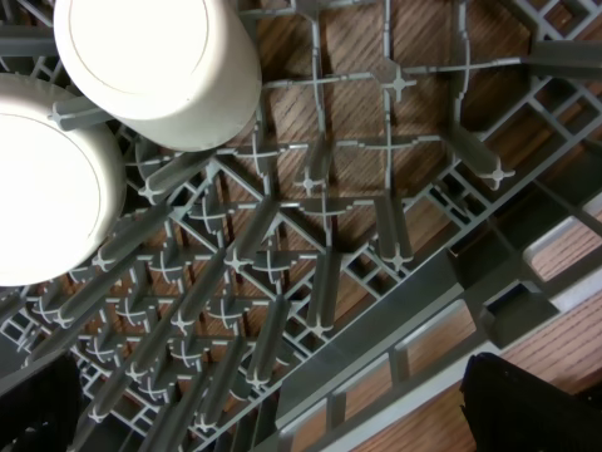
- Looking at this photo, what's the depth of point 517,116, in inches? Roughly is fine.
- 9 inches
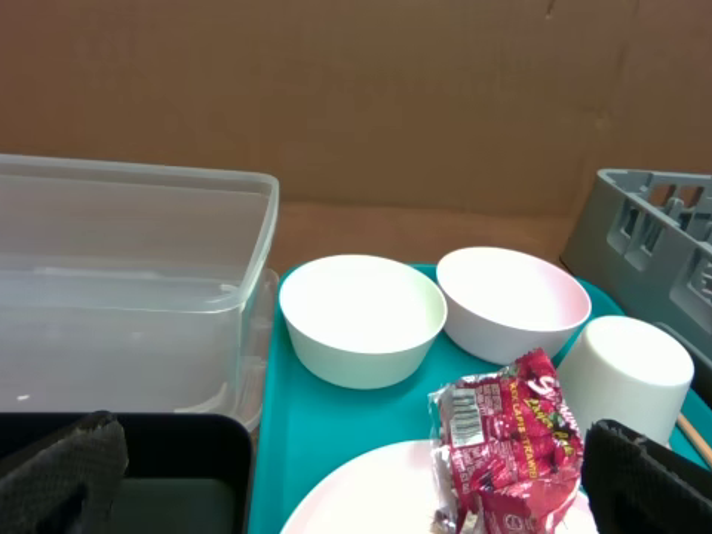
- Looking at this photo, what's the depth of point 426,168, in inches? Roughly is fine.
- 24 inches
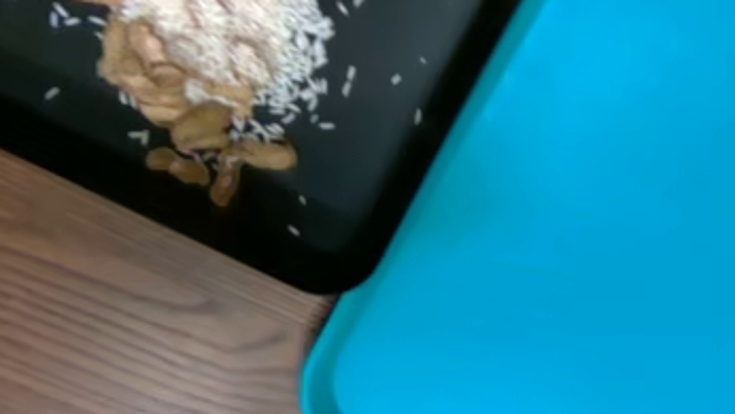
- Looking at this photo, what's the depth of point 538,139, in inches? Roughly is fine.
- 13 inches
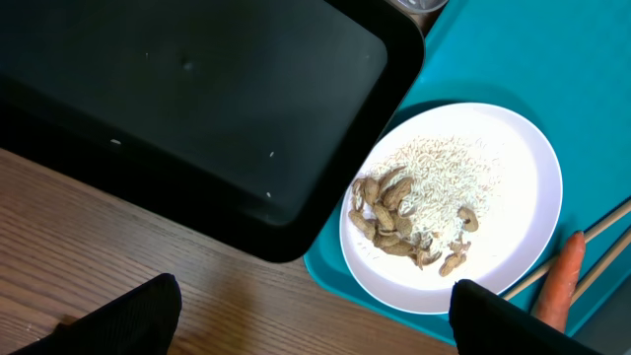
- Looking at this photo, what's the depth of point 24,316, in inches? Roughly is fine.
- 10 inches
